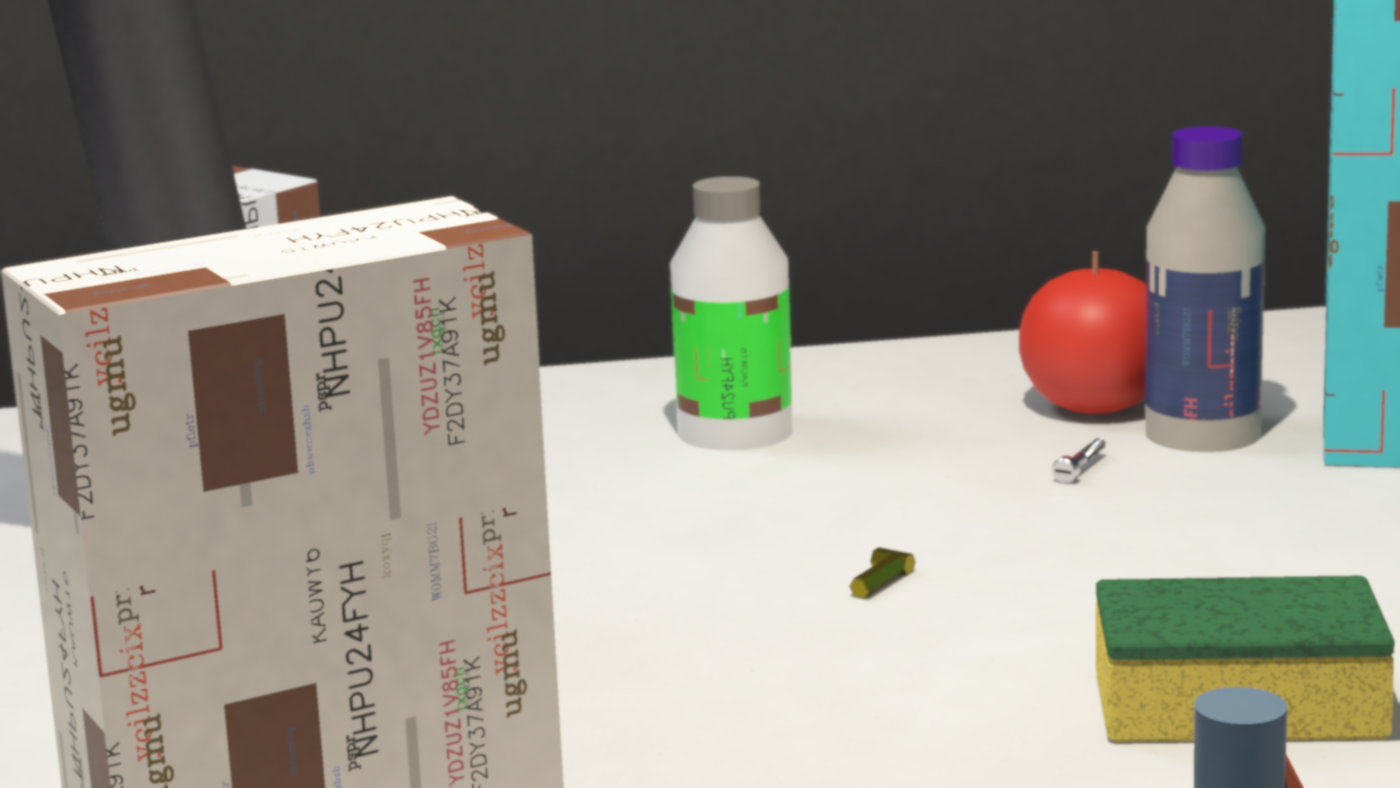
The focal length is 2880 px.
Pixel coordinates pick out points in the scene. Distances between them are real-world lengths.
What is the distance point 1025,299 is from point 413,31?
0.368 meters

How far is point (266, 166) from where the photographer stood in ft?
4.973

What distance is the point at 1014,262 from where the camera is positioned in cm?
158.8

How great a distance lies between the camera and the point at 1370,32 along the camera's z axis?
120.2 cm

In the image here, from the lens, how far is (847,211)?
5.138ft

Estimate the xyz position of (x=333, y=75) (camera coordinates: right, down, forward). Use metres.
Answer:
(-0.191, -0.166, 1.506)

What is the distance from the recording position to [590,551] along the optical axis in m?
1.197

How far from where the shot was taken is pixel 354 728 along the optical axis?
0.901 metres

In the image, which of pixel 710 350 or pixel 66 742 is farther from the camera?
pixel 710 350

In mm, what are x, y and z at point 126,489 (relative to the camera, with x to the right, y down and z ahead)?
(-168, 28, 844)

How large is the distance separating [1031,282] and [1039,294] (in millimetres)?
257

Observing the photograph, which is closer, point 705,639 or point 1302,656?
point 1302,656

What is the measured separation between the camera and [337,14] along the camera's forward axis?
4.912ft

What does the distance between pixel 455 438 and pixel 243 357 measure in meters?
0.076

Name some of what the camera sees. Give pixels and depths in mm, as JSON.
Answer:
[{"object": "bolt", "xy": [1072, 464], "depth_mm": 1249}, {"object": "hex key", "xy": [882, 571], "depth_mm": 1142}]

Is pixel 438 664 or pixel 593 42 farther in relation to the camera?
pixel 593 42

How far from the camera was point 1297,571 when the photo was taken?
114.4 cm

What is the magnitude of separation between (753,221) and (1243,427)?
0.780 ft
